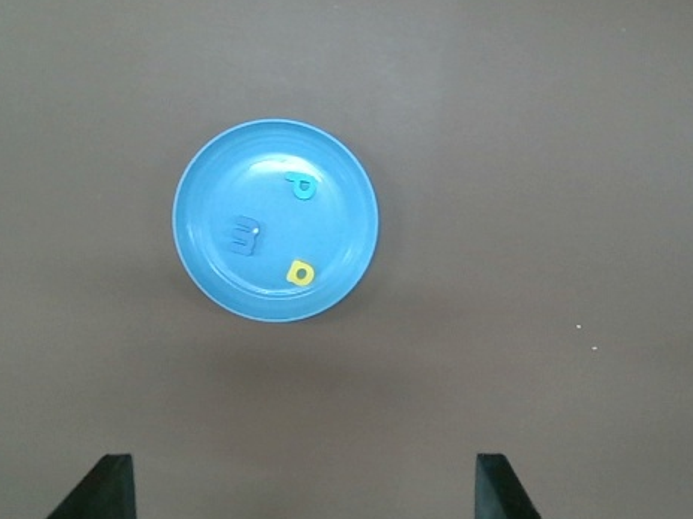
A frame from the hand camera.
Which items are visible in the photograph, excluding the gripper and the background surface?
A blue plate, three small letter-shaped pieces and a few tiny white specks
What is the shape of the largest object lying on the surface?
Round
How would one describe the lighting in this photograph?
The lighting is soft and somewhat dim, with faint shadows and a bright reflection on the glossy blue surface.
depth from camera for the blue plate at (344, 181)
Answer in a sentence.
The z-distance from the camera to the blue plate at (344, 181) is 56.9 centimetres.
